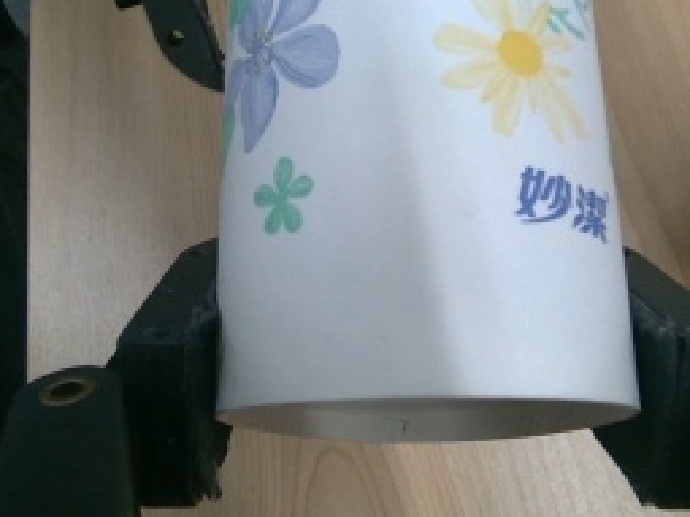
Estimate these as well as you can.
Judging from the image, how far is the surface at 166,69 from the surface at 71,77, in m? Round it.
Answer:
The distance is about 0.04 metres.
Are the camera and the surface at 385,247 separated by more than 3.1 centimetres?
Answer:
yep
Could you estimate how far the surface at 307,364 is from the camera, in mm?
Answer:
The camera is 63 millimetres from the surface at 307,364.
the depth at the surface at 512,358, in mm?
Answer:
Roughly 60 millimetres from the viewpoint.
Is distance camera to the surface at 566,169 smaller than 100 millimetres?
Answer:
yep
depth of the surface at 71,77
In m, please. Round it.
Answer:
The camera is 0.24 metres from the surface at 71,77.
